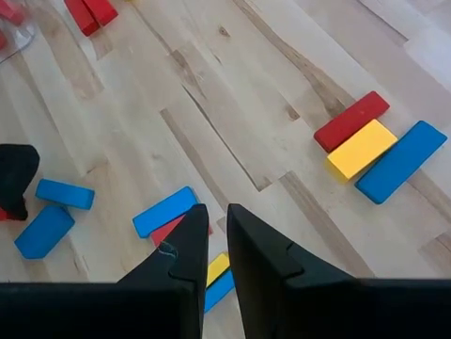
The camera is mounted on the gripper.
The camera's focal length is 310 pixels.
(1) If a reach ended at the blue brick at (x=73, y=196) instead of the yellow block at (x=374, y=139), which way must the arm go to fix it, left or right? Format: JSON
Solution: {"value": "right"}
(2) Measuring x from the photo's centre, increasing to the right, is the red block at (x=371, y=106)'s horizontal error negative or positive? Format: JSON
Solution: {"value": "positive"}
(3) If I push the yellow block at (x=374, y=139) from its left side, will it move toward the centre or away from the centre of the photo? Format: JSON
Solution: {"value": "away from the centre"}
(4) From the camera's view, would pushing the blue brick at (x=73, y=196) on its right side make it slide toward the blue rectangular block at (x=175, y=205)? Format: JSON
Solution: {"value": "no"}
(5) Sliding the red block at (x=371, y=106) straight sideways out of the frame, which way is the longer trip, left or right? Format: JSON
Solution: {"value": "left"}
